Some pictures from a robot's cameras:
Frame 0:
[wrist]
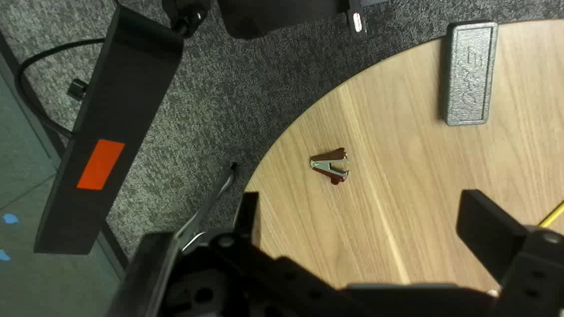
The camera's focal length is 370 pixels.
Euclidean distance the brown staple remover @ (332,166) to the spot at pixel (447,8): 87 centimeters
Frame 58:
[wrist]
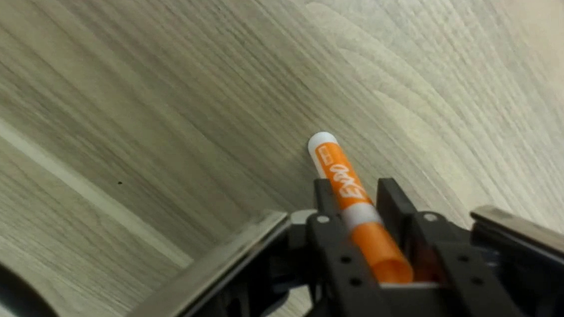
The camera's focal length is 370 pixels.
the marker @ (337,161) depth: 19 centimeters
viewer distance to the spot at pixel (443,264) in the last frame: 9 centimeters
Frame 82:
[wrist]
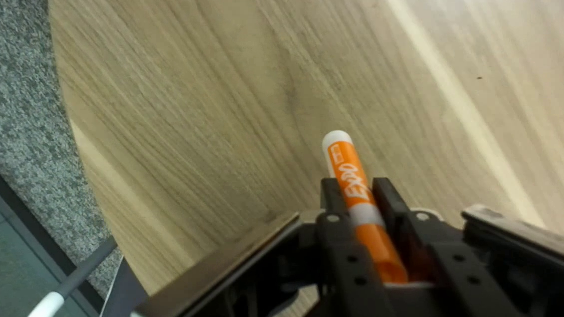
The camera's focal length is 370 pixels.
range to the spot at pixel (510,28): 24 centimeters
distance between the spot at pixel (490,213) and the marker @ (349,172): 6 centimeters
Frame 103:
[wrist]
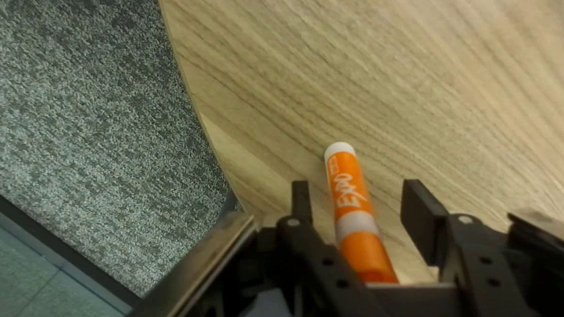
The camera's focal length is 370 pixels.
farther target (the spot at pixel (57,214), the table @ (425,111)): the spot at pixel (57,214)
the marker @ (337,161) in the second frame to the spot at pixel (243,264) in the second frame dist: 10 centimeters
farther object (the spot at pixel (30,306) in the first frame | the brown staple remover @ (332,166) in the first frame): the spot at pixel (30,306) in the first frame
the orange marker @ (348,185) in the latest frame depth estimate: 17 centimeters
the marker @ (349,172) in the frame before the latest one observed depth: 17 centimeters
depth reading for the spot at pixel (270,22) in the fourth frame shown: 19 centimeters
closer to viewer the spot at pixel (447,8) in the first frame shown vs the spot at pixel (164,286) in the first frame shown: the spot at pixel (164,286) in the first frame shown
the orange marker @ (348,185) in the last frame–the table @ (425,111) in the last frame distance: 7 centimeters
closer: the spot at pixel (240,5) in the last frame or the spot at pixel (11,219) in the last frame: the spot at pixel (240,5) in the last frame
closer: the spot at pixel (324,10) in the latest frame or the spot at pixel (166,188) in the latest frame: the spot at pixel (324,10) in the latest frame
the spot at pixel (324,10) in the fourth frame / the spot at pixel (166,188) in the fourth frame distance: 97 centimeters
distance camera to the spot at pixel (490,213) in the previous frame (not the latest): 13 centimeters
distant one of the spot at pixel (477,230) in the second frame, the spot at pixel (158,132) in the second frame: the spot at pixel (158,132) in the second frame
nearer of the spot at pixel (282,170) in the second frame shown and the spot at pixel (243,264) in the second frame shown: the spot at pixel (243,264) in the second frame shown
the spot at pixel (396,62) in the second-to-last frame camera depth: 26 centimeters
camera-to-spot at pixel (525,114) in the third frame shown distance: 25 centimeters
